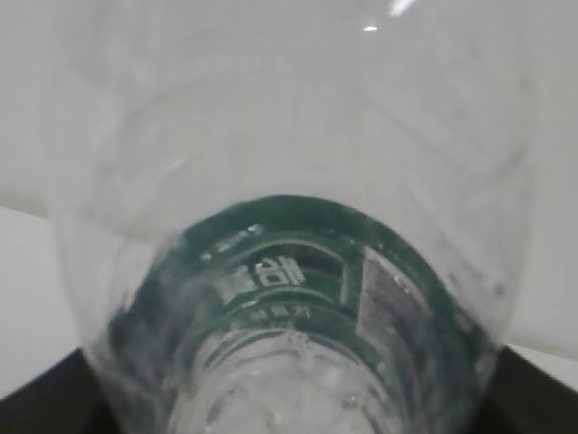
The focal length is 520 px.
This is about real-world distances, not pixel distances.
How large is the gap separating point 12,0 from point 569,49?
361 millimetres

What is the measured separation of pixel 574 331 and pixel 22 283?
421 millimetres

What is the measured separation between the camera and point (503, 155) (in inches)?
14.27

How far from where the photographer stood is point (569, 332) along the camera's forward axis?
17.10 inches

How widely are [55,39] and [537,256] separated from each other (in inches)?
15.11

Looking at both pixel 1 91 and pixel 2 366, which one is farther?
pixel 1 91

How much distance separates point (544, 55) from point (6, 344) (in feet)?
1.213

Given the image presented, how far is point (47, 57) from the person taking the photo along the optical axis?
13.94 inches

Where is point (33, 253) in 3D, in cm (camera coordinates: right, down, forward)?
(-18.2, 2.6, 37.4)

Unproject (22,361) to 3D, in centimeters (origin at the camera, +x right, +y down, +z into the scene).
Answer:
(-14.7, 8.0, 29.4)

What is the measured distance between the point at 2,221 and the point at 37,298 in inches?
3.78

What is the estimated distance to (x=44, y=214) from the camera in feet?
1.384

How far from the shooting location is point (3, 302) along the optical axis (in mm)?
328

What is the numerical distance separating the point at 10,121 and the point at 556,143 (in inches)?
15.45

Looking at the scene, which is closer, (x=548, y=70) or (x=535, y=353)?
(x=548, y=70)

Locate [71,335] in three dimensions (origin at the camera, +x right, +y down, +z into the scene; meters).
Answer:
(-0.131, 0.071, 0.319)

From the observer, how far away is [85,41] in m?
0.345

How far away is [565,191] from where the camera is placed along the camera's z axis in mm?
374

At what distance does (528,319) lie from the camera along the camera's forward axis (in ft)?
1.420

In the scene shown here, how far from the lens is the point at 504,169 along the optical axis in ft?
1.203
